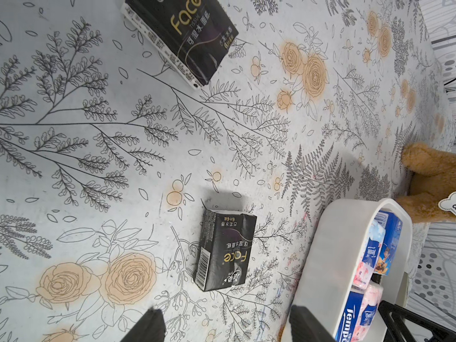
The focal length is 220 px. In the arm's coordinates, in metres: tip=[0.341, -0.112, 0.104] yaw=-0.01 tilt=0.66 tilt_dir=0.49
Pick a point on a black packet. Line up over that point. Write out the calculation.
Black packet: pixel (226, 238)
Going straight down, the gripper lands at: (155, 243)
Gap right in the picture ≈ 0.052 m
Gap up in the picture ≈ 0.001 m
Picture right, in the arm's axes = (cos(yaw), sin(yaw)) = (cos(-0.01), sin(-0.01)) = (1.000, -0.010)
Picture up, in the arm's axes = (-sin(yaw), cos(yaw)) = (0.010, 1.000)
Move = gap right × picture right + gap up × picture up = 0.052 × (1.000, -0.010) + 0.001 × (0.010, 1.000) = (0.052, 0.000) m
New position = tip + move = (0.341, -0.112) + (0.052, 0.000) = (0.393, -0.112) m
Distance to move = √(0.052² + 0.000²) = 0.052 m
Lined up before moving (within 0.02 m)? 0.052 ≥ 0.02, so no
